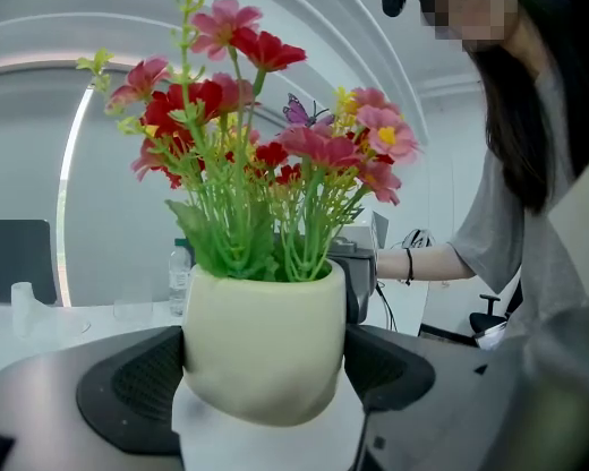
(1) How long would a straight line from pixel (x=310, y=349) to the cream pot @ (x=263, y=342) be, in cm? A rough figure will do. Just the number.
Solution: 2
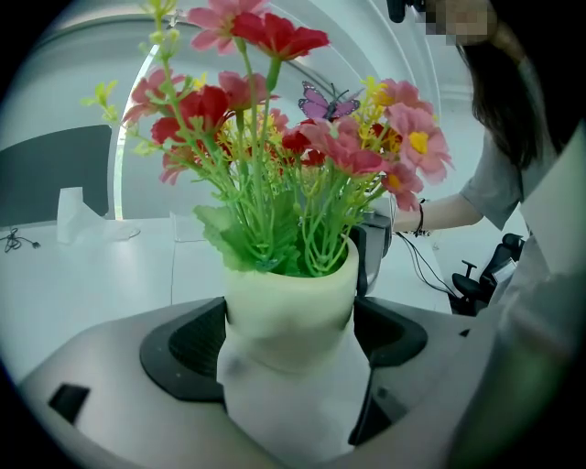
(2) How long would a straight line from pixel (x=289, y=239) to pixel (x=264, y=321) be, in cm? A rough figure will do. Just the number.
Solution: 5
